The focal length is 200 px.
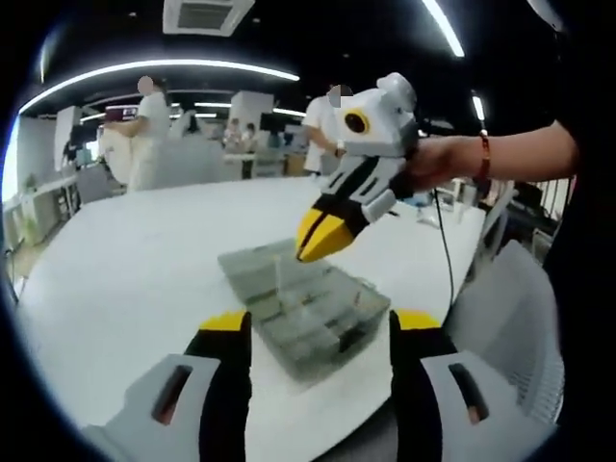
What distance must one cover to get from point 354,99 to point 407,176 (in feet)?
0.31

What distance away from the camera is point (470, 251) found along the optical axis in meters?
0.54

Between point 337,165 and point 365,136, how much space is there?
59.69 inches

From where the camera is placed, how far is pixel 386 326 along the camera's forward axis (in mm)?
269

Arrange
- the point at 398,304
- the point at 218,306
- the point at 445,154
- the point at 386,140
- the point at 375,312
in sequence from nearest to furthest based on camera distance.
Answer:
1. the point at 386,140
2. the point at 445,154
3. the point at 375,312
4. the point at 218,306
5. the point at 398,304

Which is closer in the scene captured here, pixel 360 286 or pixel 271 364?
pixel 271 364

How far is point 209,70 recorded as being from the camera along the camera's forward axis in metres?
2.93

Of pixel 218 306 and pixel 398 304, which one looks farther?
pixel 398 304

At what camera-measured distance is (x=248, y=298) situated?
245 mm

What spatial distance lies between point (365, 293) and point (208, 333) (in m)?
0.24

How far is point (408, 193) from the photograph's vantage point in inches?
8.52

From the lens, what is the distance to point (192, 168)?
1.06 meters

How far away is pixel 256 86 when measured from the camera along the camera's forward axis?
12.189 feet

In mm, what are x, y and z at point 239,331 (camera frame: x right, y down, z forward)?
(-37, 51, 82)

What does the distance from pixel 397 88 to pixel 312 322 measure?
26.1cm

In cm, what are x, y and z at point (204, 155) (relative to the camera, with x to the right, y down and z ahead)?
(-70.6, -43.5, 110.2)

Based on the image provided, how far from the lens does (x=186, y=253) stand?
38.2 centimetres
